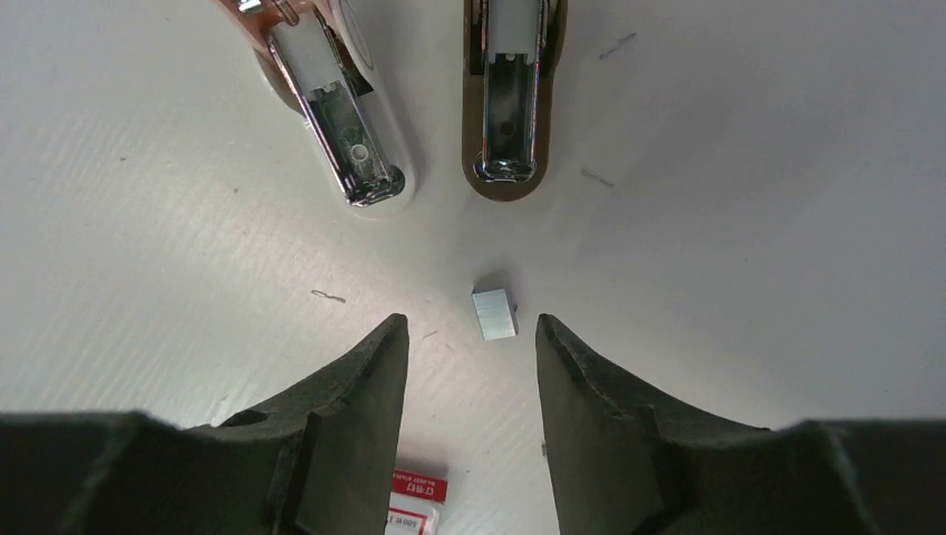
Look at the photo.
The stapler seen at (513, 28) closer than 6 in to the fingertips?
yes
